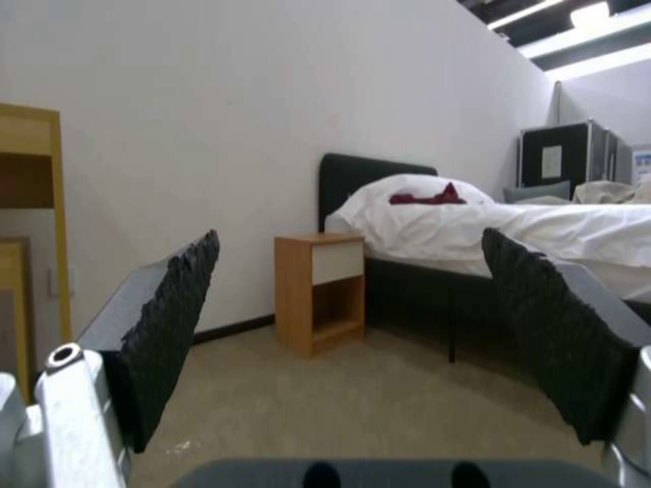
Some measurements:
Operator: Can you tell how far the spot at pixel column 546, row 123 is from the camera? Use feet. A rough figure will do.
Robot: Roughly 17 ft from the viewpoint.
Operator: How far is the spot at pixel column 448, row 154 from where the picture was taken? Use feet. A rough figure will do.
Robot: That's 11 ft.
Operator: For this photo, is the spot at pixel column 333, row 36 or the spot at pixel column 583, row 144 closer to the camera?
Robot: That's the spot at pixel column 333, row 36.
